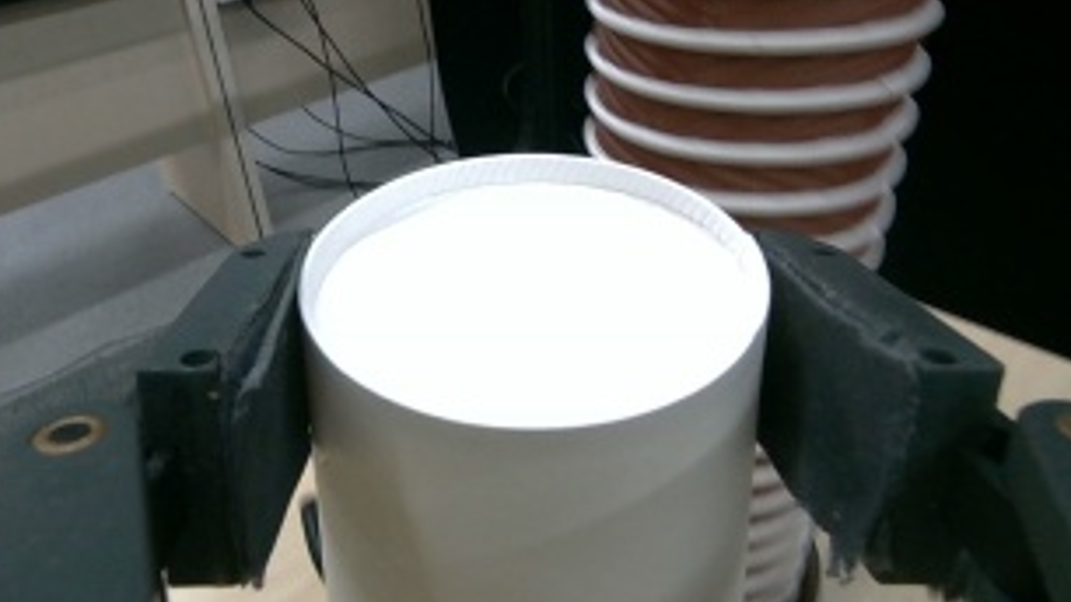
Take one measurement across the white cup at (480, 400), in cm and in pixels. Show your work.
True size ~ 4.9 cm
Edges: (309, 400), (757, 400)
Size in pixels = 757 - 309 = 448 px
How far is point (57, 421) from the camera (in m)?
0.066
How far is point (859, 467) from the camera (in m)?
0.074
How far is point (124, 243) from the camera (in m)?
1.933
